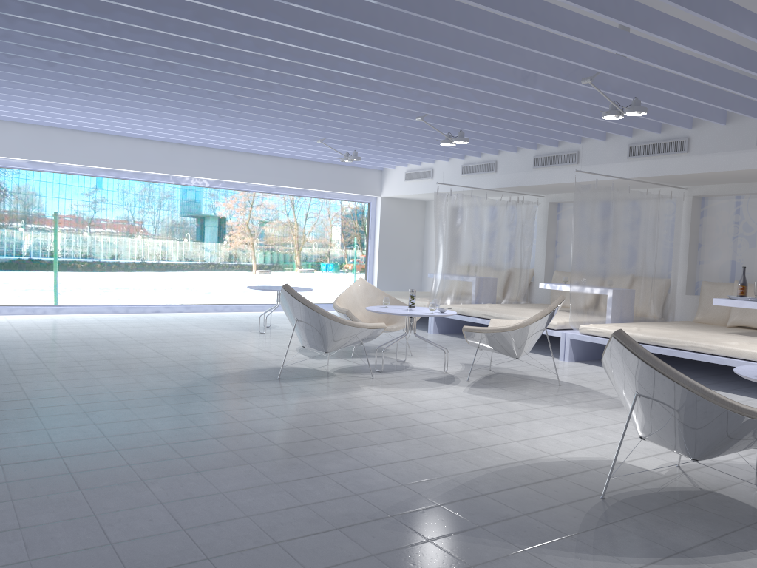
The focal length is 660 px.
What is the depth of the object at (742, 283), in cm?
632.2
